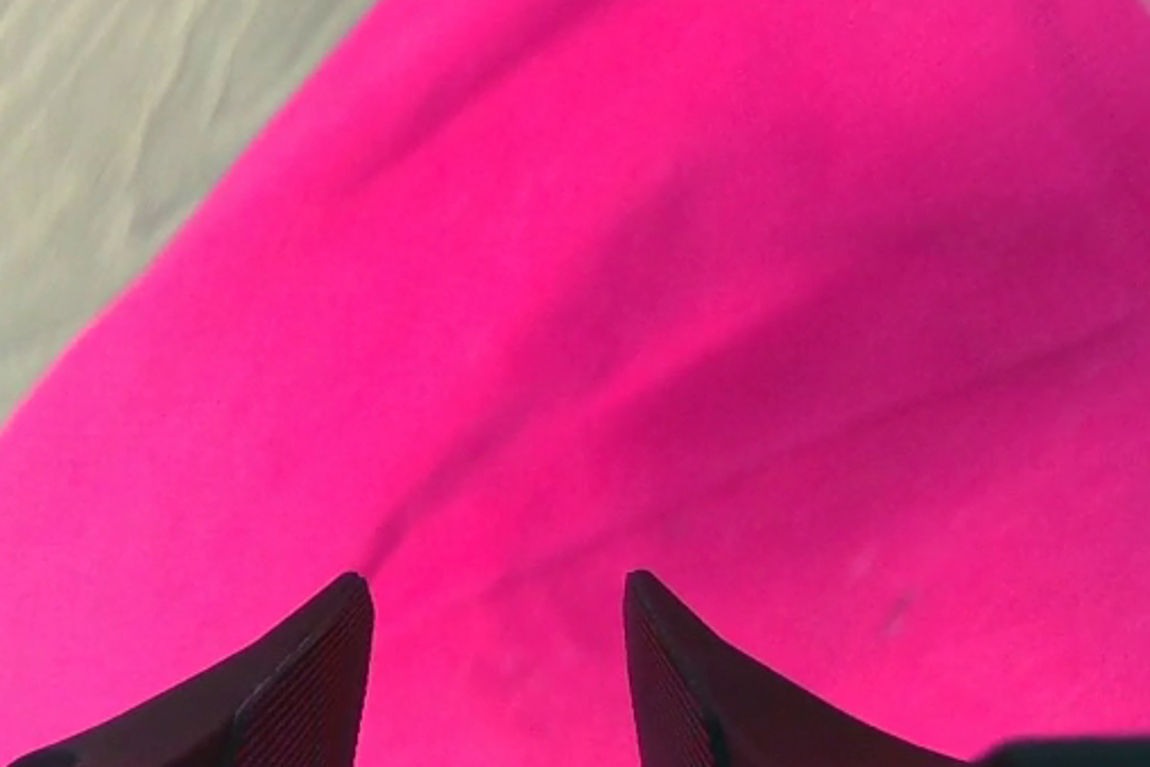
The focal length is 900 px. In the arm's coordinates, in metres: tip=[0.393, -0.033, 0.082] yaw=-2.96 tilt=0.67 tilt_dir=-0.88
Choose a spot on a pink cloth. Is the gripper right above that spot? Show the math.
Pink cloth: pixel (779, 270)
Going straight down, the gripper lands at: (603, 484)
Offset right in the image ≈ 0.036 m
Offset up in the image ≈ 0.049 m
Image right, in the arm's axes = (cos(yaw), sin(yaw)) = (cos(-2.96), sin(-2.96)) = (-0.984, -0.181)
Image up, in the arm's axes = (-sin(yaw), cos(yaw)) = (0.181, -0.984)
Move = offset right × image right + offset up × image up = 0.036 × (-0.984, -0.181) + 0.049 × (0.181, -0.984) = (-0.027, -0.055) m
Target = tip + move = (0.393, -0.033) + (-0.027, -0.055) = (0.366, -0.088) m
Distance to move = √((-0.027)² + (-0.055)²) = 0.061 m
Lined up (within 0.02 m)? 0.061 ≥ 0.02, so no
